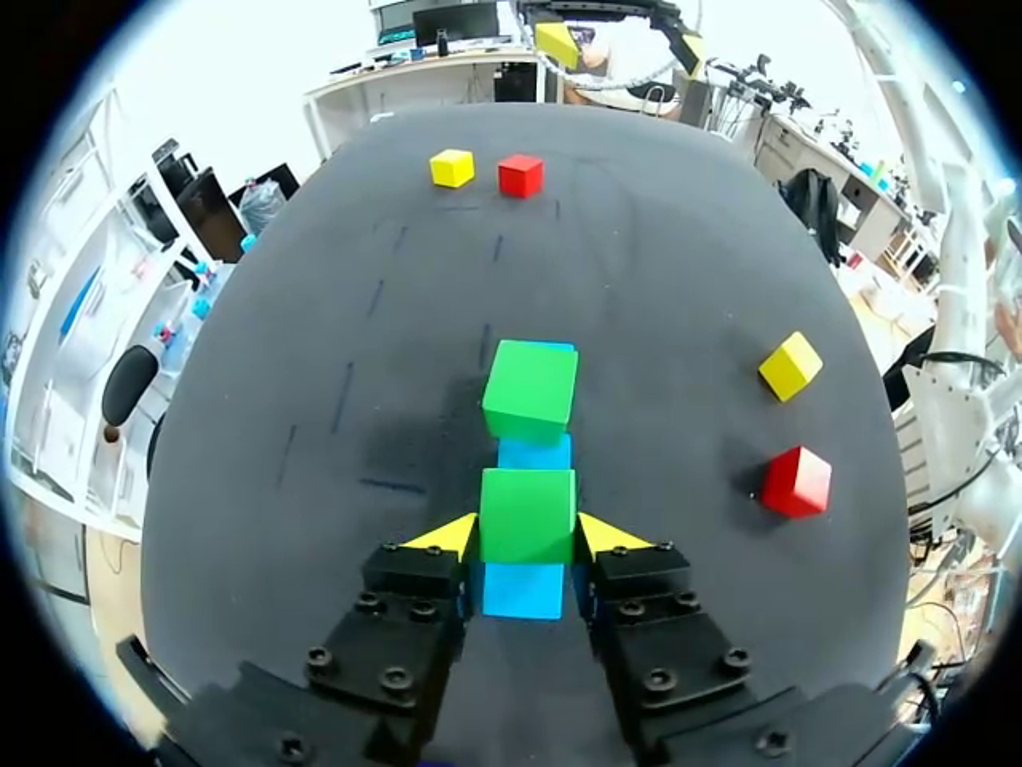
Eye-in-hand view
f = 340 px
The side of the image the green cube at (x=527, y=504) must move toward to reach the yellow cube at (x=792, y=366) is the right.
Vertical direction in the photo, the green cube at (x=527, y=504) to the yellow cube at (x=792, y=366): up.
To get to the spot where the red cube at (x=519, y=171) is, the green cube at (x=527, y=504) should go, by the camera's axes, 1 cm left, 22 cm up and 15 cm forward.
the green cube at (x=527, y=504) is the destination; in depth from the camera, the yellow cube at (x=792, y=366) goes closer
